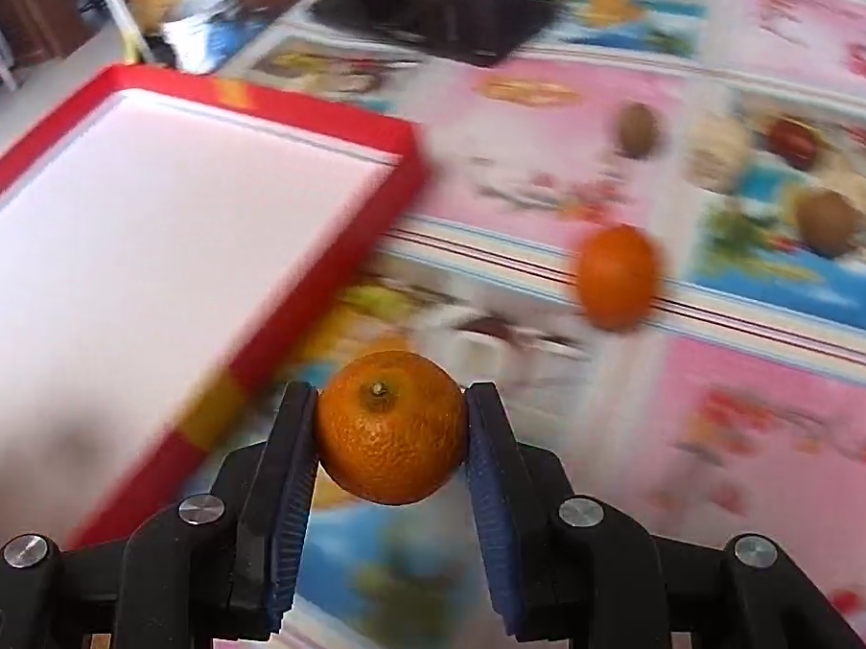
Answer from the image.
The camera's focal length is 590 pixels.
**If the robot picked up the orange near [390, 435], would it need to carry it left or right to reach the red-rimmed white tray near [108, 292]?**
left

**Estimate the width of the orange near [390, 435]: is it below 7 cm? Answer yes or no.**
yes

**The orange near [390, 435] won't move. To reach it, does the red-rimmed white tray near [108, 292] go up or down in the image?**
down

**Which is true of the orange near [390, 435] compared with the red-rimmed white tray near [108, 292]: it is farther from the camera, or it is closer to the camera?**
closer

